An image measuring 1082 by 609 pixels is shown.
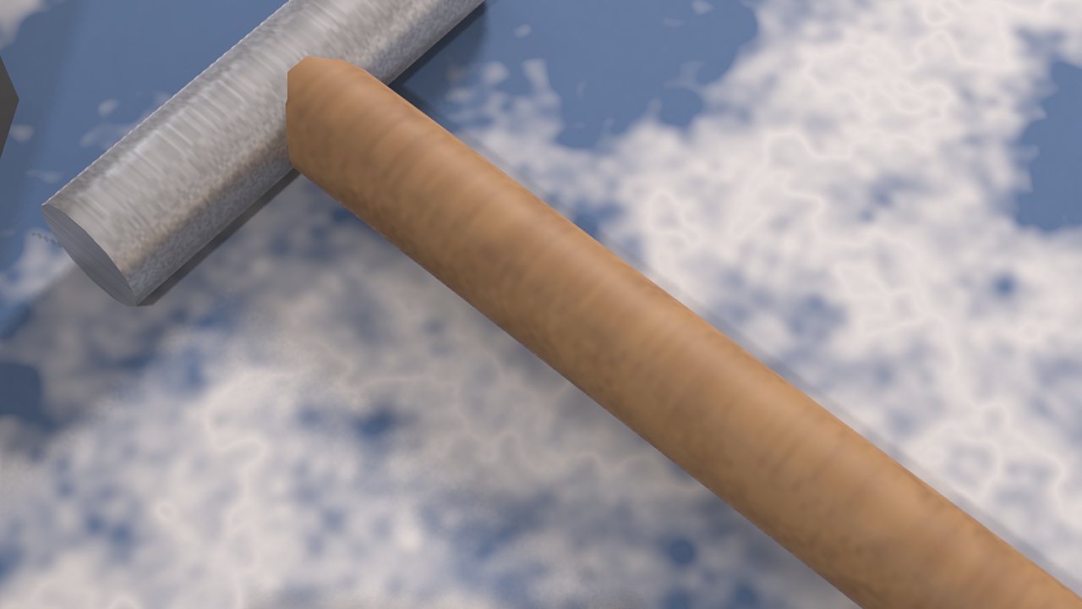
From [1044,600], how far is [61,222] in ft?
0.645

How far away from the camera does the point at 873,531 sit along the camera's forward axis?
308 millimetres

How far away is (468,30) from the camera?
394 mm

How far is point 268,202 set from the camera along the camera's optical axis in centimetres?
37.1

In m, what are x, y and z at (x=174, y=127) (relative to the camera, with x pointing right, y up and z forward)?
(-0.072, 0.035, 0.348)

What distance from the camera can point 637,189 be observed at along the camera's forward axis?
373 mm

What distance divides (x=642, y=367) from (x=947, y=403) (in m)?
0.066

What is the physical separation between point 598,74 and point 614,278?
71mm

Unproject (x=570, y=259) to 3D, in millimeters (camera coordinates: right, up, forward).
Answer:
(6, 9, 334)

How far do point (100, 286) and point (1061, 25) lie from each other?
0.217 meters

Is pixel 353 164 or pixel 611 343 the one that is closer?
pixel 611 343

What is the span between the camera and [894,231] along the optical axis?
36.7 centimetres

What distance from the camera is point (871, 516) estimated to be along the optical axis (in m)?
0.309

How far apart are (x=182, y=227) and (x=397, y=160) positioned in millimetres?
44

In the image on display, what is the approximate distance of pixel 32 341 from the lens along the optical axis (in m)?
0.355

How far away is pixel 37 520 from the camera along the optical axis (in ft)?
1.101

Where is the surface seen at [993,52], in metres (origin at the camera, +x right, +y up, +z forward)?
(0.100, 0.056, 0.391)

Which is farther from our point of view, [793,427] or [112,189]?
[112,189]

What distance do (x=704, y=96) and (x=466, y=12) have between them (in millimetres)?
55

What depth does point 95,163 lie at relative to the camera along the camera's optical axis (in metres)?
0.347
